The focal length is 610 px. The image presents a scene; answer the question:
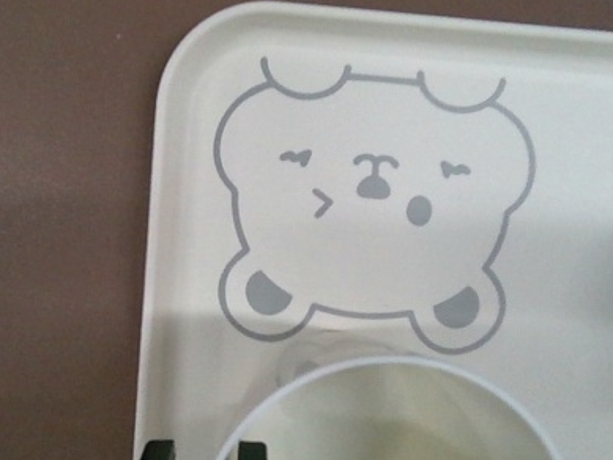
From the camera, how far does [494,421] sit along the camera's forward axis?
167mm

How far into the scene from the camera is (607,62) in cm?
21.1

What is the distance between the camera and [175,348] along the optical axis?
193 millimetres

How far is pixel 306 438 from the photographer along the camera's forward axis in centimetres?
19.4

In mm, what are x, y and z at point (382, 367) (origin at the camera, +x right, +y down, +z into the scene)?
(23, 43, 192)

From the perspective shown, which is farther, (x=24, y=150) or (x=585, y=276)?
(x=585, y=276)

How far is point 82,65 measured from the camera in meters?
0.193

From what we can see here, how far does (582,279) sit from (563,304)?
0.034ft

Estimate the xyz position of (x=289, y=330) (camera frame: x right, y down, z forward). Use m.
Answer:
(-0.006, 0.033, 0.198)

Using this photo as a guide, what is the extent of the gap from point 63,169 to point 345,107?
0.305ft

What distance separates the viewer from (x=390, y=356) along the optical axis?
17.0cm

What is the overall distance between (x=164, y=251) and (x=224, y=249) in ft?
0.063

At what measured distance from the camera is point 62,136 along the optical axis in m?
0.192

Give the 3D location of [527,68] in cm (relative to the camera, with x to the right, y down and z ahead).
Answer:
(7.0, -5.2, 20.8)

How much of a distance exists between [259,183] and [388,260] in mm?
49

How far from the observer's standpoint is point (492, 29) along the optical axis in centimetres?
20.1

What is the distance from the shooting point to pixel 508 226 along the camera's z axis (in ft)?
0.682

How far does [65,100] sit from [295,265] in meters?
0.091

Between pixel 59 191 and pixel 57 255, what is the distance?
0.021 metres
